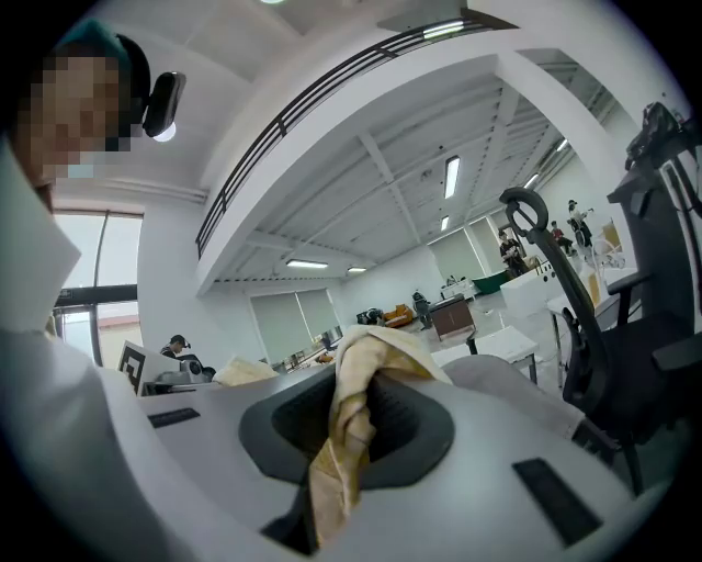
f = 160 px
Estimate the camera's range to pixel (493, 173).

2644 millimeters.

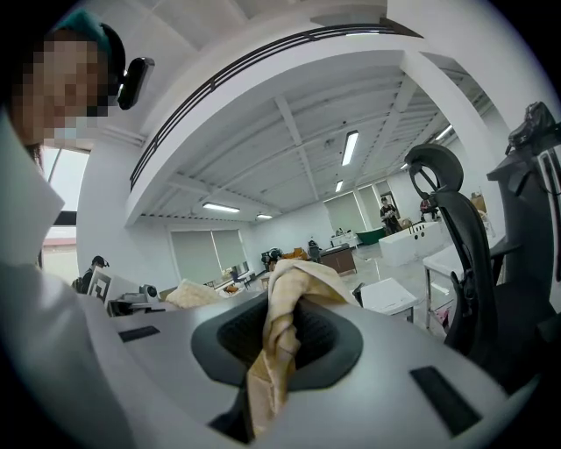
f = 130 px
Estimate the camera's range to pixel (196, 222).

4088 millimeters.

